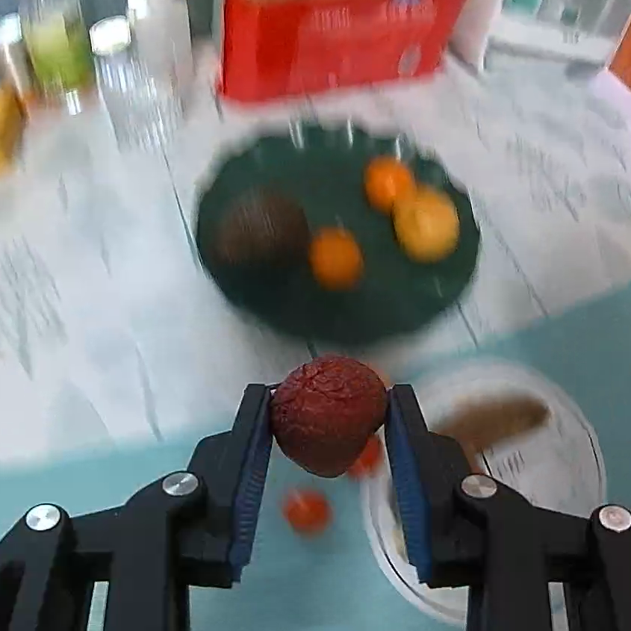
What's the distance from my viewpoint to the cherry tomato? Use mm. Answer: 259
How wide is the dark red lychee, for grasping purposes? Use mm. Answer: 27
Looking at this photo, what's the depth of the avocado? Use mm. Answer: 330
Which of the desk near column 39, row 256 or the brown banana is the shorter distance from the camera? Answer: brown banana
